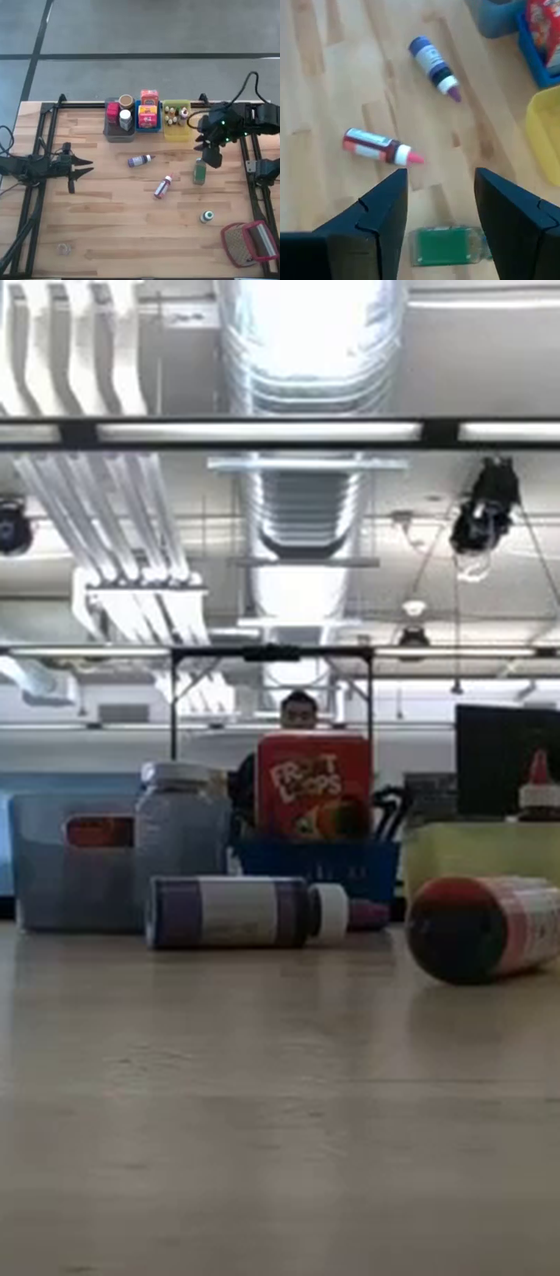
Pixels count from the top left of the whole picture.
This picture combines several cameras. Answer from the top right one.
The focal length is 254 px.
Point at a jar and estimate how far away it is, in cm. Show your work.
Position in the image: (447, 245)
Endpoints: (449, 226), (451, 265)
Apparent size = sqrt((451 - 449)^2 + (265 - 226)^2) = 39 px
Actual size ≈ 4.5 cm
Depth = focal length * actual size / apparent size = 254 * 4.5 / 39 = 29.3 cm
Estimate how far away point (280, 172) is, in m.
0.396
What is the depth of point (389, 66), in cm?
42.1
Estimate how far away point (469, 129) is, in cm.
38.2
